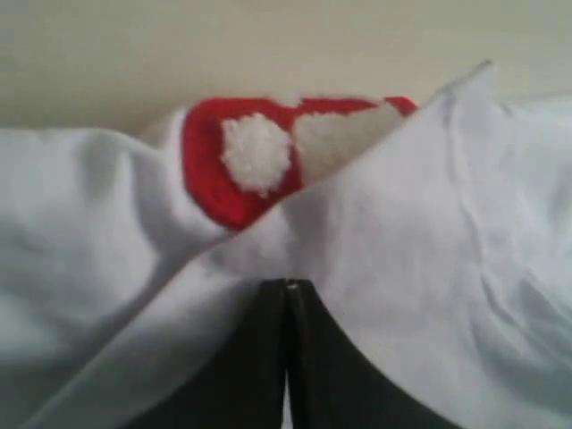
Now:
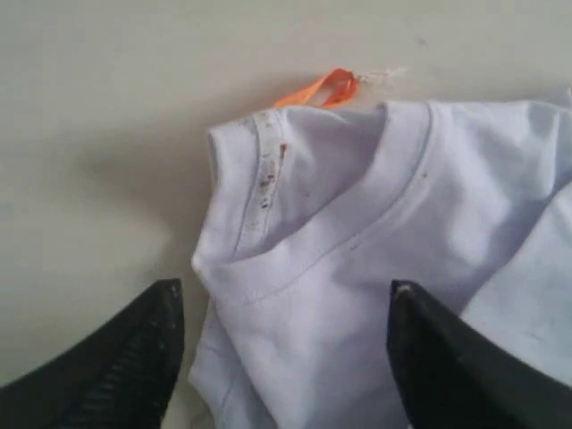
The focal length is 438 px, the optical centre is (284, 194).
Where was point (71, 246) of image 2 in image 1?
out of view
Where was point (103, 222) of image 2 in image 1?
out of view
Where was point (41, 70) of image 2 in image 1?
out of view
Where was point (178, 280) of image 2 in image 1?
on the gripper
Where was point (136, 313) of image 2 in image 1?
on the gripper
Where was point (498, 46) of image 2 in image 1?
[155, 32]
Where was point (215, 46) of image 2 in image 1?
out of view
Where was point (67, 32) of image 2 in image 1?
out of view
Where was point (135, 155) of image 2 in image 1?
out of view
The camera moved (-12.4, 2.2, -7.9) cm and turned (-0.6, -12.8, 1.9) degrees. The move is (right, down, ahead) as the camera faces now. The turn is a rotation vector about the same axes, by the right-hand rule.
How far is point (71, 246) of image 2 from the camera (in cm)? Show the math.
Match in image 1: out of view, so can't triangulate
Estimated depth ≈ 17.0 cm
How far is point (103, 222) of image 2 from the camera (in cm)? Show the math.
Match in image 1: out of view, so can't triangulate
Estimated depth ≈ 17.4 cm
